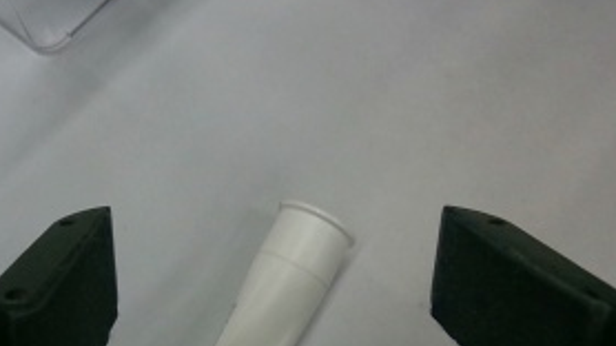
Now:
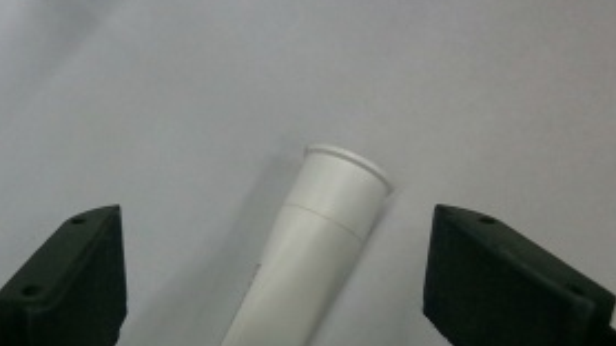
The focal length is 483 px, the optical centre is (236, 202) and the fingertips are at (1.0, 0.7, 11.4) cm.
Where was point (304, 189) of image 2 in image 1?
[277, 239]
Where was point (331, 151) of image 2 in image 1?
[301, 207]
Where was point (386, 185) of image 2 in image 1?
[349, 238]
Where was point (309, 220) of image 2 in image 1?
[280, 266]
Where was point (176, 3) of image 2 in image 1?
[172, 72]
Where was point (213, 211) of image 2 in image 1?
[195, 256]
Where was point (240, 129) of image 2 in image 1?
[222, 185]
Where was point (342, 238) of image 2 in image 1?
[309, 283]
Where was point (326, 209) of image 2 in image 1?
[296, 257]
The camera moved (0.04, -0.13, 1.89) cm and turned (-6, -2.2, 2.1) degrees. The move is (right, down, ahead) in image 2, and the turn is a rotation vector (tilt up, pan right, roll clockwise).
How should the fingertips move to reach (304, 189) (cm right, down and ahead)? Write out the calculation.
Same point in image 1: (277, 239)
Lens distortion: small
Corrected for the turn = (277, 239) rotated by (6, 2.2, -2.1) degrees = (296, 187)
Disparity in x = 296 - 304 = -8 px, too small to triangulate
Estimated depth ~ 12.5 cm
Right of the camera = (x - centre x) * depth / focal length = (304 - 236) * 12.5 / 483 = 1.8 cm
Down from the camera = (y - centre y) * depth / focal length = (189 - 202) * 12.5 / 483 = -0.3 cm
From the fingertips = (right, down, depth) - fingertips = (1.8, -0.3, 12.5) - (1.0, 0.7, 11.4) = (0.8, -1.0, 1.1) cm
Between the fingers? maybe
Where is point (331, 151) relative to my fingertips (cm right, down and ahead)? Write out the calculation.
Same point in image 1: (301, 207)
Lens distortion: small
Corrected for the turn = (301, 207) rotated by (6, 2.2, -2.1) degrees = (320, 153)
Disparity in x = 320 - 331 = -11 px
Pixels from centre = 320 - 236 = 84 px
Depth = (focal length * move right - pixels from centre * move ahead) / disparity = (483 * 0.04 - 84 * 1.89) / (-11) = (19.32 - 158.76) / (-11) = -139.44 / (-11) = 12.7 cm
Right of the camera = (x - centre x) * depth / focal length = (331 - 236) * 12.7 / 483 = 2.5 cm
Down from the camera = (y - centre y) * depth / focal length = (151 - 202) * 12.7 / 483 = -1.3 cm
From the fingertips = (right, down, depth) - fingertips = (2.5, -1.3, 12.7) - (1.0, 0.7, 11.4) = (1.5, -2.0, 1.3) cm
Between the fingers? no
